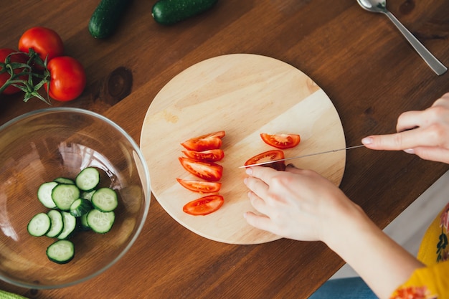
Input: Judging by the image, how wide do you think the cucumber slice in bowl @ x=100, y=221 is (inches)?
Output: 1.4 inches
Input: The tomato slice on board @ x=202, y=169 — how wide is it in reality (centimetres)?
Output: 2.4 centimetres
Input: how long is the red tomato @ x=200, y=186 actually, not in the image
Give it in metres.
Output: 0.062 metres
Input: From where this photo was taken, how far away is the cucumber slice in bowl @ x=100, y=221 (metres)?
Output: 0.906 metres
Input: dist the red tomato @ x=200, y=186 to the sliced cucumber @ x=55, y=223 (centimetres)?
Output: 20.6 centimetres
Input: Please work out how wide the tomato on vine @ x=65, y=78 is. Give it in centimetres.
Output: 6.5 centimetres
